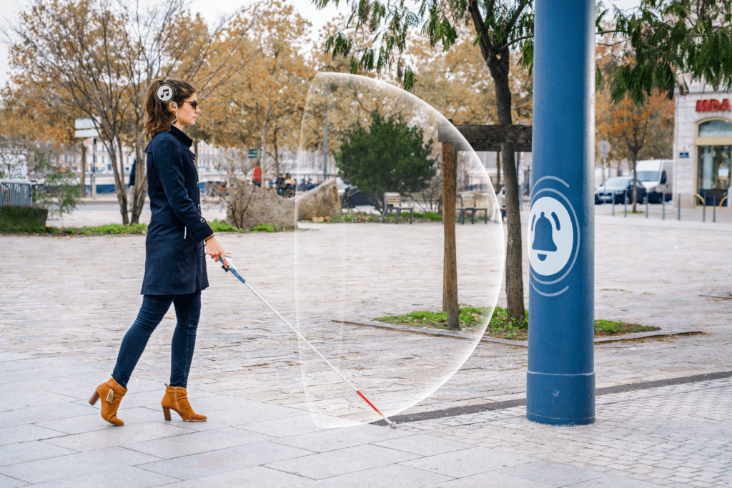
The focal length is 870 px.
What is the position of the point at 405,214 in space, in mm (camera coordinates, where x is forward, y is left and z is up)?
(5098, -231, 171)

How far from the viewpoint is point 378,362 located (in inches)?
196

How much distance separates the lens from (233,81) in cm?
3912

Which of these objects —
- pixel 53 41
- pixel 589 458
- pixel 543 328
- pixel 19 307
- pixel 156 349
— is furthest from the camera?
pixel 53 41

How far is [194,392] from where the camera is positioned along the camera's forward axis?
18.2 feet

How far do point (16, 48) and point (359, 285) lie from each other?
20.5m

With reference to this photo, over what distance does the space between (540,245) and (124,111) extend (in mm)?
19126

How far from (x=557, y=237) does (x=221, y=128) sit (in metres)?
42.6

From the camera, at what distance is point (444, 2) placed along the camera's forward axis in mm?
8508

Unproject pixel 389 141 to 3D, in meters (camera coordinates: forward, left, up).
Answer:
(5.17, -0.14, 0.61)

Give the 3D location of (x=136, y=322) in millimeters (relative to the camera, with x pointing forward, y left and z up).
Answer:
(4918, 1293, -442)

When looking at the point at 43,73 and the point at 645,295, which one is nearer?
the point at 645,295

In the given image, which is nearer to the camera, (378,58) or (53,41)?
(378,58)

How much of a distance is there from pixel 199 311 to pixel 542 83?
237 cm

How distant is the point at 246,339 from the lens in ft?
25.0

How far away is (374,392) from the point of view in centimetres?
470

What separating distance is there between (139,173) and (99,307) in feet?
44.5

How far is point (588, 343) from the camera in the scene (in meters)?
4.96

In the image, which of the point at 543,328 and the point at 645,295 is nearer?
the point at 543,328

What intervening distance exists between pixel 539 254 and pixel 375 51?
3.92 metres

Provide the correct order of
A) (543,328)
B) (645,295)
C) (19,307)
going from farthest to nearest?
1. (645,295)
2. (19,307)
3. (543,328)

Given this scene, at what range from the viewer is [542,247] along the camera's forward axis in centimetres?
500

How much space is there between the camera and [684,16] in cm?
820
